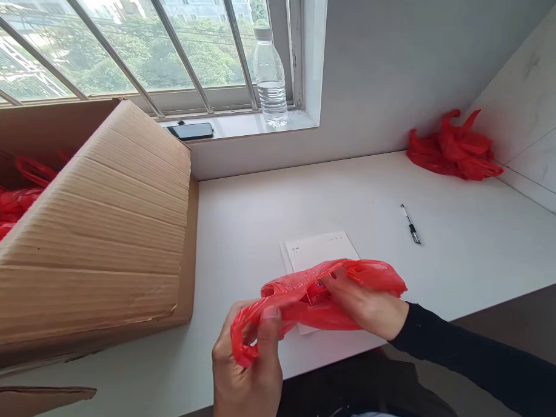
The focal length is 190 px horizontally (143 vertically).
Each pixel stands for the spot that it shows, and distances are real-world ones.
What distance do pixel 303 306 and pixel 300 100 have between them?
0.665m

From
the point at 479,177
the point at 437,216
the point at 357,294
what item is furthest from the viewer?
the point at 479,177

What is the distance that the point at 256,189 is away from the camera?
1.948 ft

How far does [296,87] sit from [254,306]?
66.6 cm

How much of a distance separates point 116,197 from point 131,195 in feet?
0.054

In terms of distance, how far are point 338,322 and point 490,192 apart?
2.096 feet

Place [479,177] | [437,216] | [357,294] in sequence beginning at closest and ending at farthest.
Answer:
[357,294] → [437,216] → [479,177]

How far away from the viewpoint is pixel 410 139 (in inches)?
22.65

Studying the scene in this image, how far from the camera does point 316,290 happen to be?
1.127 ft

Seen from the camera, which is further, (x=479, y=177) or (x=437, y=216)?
(x=479, y=177)

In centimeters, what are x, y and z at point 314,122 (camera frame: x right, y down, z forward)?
(10.5, -32.6, 52.8)

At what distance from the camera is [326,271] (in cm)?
24.8

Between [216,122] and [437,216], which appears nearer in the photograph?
[437,216]

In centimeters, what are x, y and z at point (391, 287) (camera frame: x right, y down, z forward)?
(15.4, 14.3, 24.2)

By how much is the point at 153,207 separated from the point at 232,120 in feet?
1.517

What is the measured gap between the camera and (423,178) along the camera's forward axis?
53.8 cm

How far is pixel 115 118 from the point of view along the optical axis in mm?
335

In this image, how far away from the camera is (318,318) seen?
25.6 centimetres

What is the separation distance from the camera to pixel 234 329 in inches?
6.44

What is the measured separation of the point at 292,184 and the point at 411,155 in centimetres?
45.0

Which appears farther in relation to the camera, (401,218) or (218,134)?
(218,134)

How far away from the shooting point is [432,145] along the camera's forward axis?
1.856 ft

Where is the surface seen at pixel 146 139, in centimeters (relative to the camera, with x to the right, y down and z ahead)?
(-22.4, -16.0, 37.2)
